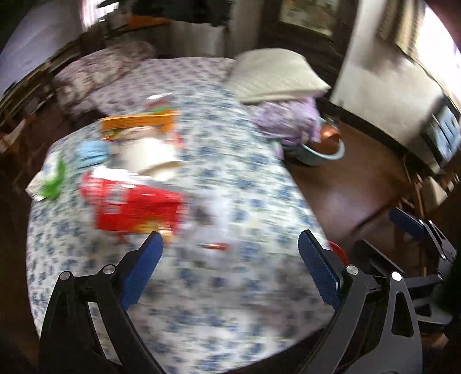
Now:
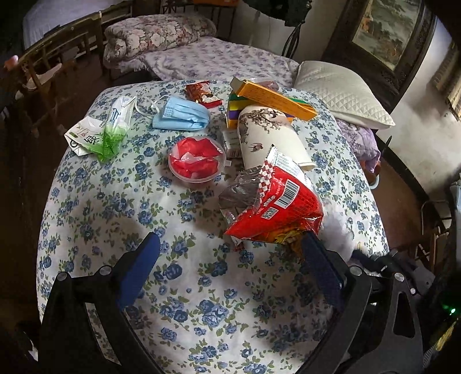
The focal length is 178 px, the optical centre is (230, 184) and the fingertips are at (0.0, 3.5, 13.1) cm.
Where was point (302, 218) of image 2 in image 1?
[150, 209]
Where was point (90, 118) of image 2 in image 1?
[40, 172]
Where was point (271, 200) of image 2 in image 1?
[103, 200]
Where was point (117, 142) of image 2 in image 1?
[56, 186]
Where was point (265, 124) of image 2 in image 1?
[126, 143]
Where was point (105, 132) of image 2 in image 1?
[46, 181]
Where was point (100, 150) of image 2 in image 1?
[47, 194]
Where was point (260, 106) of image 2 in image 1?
[126, 129]
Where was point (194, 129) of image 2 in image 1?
[101, 161]
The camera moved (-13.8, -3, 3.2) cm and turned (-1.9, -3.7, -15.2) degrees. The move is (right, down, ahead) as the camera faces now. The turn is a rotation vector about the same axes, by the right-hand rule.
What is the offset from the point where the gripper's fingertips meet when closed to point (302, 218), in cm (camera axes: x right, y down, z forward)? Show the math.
Match in image 1: (150, 209)
Lens distortion: too large to triangulate
Depth by eye ≈ 14.2 cm
Right of the camera ≈ 6.1 cm
Down from the camera ≈ 2.9 cm
From the fingertips = (right, down, depth) - fingertips = (6.1, 2.9, 14.2) - (0.0, 3.5, 13.1) = (6.1, -0.6, 1.1) cm
Between the fingers? no
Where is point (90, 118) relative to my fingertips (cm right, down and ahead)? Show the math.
Match in image 1: (40, 172)
Lens distortion: too large to triangulate
Depth by eye ≈ 18.2 cm
Right of the camera ≈ -20.2 cm
Down from the camera ≈ -9.6 cm
From the fingertips = (right, down, depth) - fingertips = (-20.2, -9.6, 18.2) - (0.0, 3.5, 13.1) = (-20.2, -13.1, 5.1) cm
Between the fingers? no
